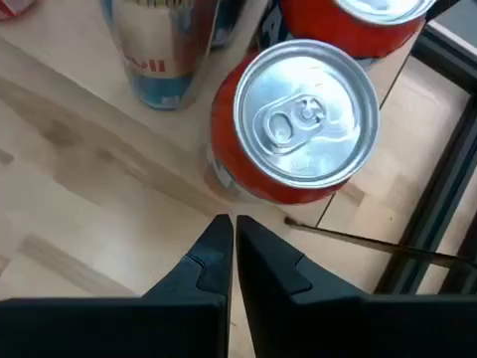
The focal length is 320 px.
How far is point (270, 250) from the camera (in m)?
0.077
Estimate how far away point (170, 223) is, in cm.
27.1
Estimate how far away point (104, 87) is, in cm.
23.1
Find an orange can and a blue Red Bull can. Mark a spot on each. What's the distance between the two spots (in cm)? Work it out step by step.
Orange can: at (296, 108), depth ≈ 11.4 cm
Blue Red Bull can: at (162, 29), depth ≈ 12.1 cm
Gap in the image plane ≈ 5.8 cm
Depth gap = 12.1 − 11.4 = 0.7 cm
Straight-line distance = √(gap in the image plane² + depth gap²) = √(5.8² + 0.7²) = 5.8 cm
